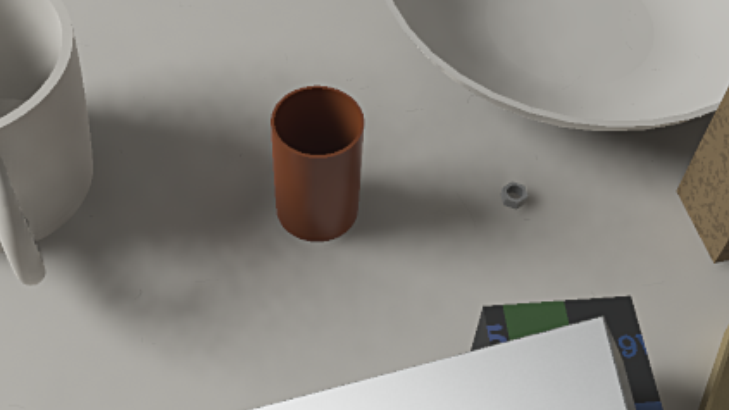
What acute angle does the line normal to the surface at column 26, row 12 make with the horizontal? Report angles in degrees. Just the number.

3

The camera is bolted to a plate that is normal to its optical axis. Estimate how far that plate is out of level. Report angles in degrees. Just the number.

35

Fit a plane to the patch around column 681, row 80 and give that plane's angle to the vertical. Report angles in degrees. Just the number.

60

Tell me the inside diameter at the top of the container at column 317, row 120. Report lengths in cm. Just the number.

3

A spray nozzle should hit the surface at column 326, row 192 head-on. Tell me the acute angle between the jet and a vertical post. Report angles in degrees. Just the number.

90

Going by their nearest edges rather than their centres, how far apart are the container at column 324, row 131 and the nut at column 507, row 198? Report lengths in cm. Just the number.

6

